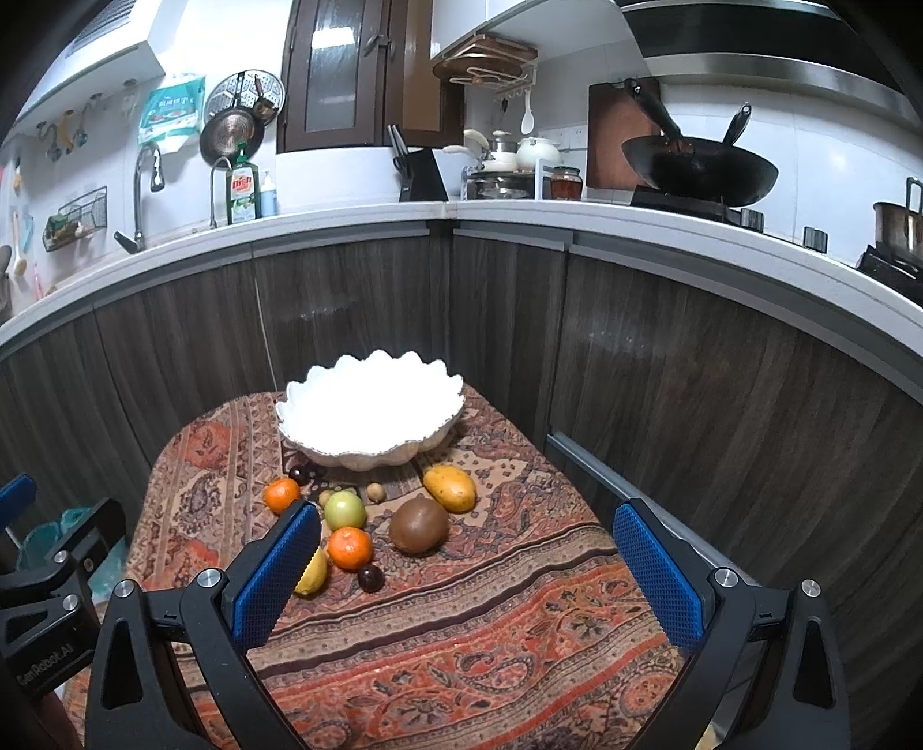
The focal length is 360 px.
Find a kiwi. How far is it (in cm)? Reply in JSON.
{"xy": [418, 529], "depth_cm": 33.2}
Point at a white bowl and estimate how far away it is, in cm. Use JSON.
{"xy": [360, 415], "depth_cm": 56.4}
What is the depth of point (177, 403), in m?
0.60
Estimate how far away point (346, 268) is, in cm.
69.7
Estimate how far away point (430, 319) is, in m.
0.86
